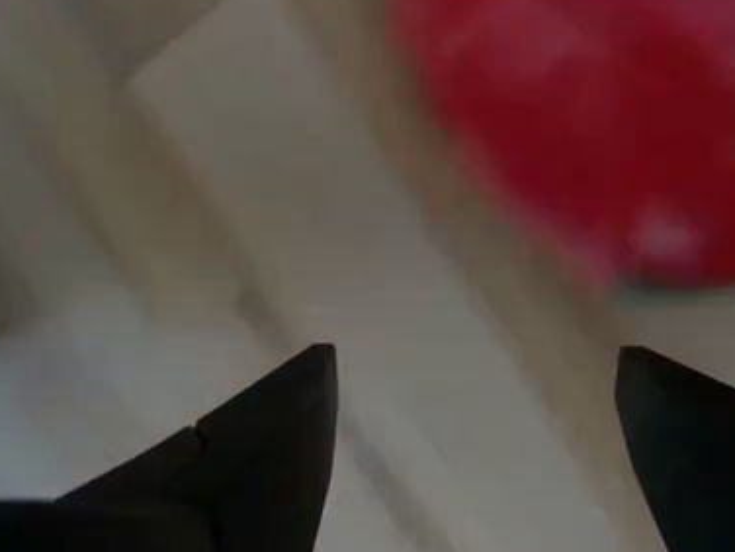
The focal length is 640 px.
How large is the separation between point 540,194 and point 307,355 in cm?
4.9

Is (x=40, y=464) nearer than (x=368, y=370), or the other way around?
(x=368, y=370)

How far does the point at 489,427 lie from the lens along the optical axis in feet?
0.481

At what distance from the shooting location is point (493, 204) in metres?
0.119

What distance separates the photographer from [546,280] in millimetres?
123

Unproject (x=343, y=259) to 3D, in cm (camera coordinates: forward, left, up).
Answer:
(13.8, 0.5, 0.4)

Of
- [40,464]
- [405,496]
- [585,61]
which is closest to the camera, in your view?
[585,61]

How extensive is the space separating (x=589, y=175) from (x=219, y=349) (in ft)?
0.335

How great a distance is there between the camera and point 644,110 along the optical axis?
0.096 metres

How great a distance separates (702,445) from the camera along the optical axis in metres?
0.077

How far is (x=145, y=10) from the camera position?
12.6 centimetres

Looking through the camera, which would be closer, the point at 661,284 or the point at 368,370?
the point at 661,284

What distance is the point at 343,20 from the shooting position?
11.3 centimetres

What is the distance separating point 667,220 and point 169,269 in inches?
4.42

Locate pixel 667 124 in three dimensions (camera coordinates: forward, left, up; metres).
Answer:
(0.096, -0.047, 0.024)

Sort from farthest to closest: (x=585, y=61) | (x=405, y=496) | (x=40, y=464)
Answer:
(x=40, y=464)
(x=405, y=496)
(x=585, y=61)

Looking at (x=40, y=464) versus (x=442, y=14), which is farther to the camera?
(x=40, y=464)

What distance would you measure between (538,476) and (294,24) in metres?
0.113

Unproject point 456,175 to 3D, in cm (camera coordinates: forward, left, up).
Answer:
(11.9, -1.7, 1.9)

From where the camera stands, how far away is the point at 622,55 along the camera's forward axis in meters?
0.095

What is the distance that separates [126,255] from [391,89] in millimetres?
82

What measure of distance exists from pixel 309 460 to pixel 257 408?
0.50 inches

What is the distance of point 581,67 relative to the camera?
9.7 centimetres
